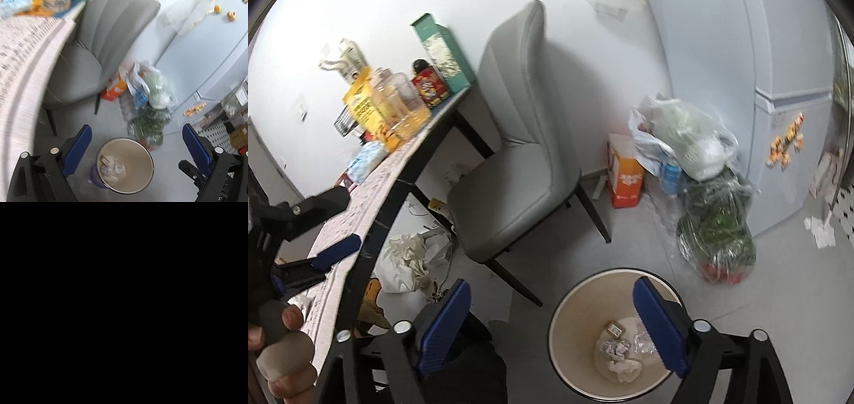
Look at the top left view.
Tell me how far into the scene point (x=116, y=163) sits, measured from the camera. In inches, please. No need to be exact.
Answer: 24 inches
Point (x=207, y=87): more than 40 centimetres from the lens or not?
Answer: yes
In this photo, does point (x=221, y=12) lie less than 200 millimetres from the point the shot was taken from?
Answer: no
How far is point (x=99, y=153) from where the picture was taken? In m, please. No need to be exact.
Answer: 0.43 metres
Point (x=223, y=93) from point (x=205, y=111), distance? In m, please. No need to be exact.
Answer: 0.26 metres
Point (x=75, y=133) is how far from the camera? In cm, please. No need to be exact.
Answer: 83 centimetres
